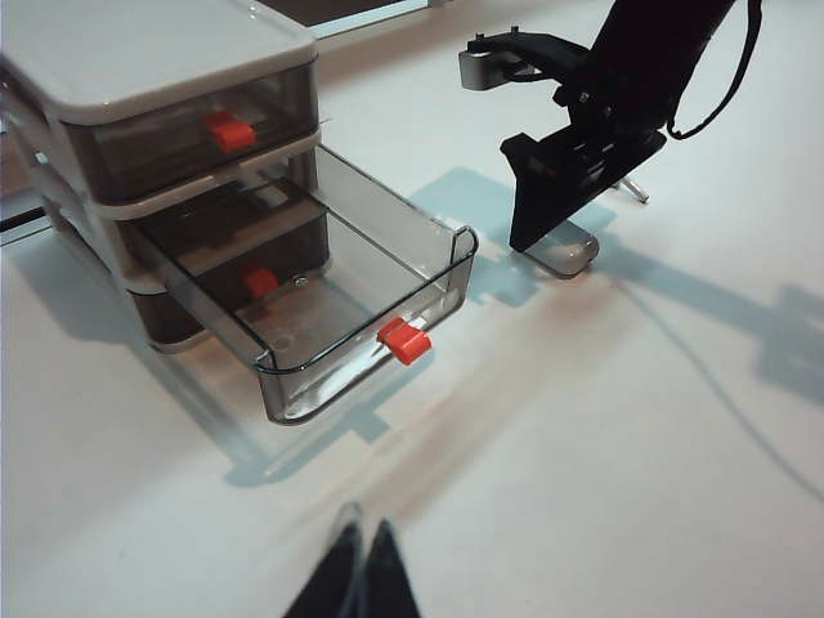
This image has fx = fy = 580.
Measured at the fingertips, my distance to the lid at pixel (x=101, y=61) is 271 mm.
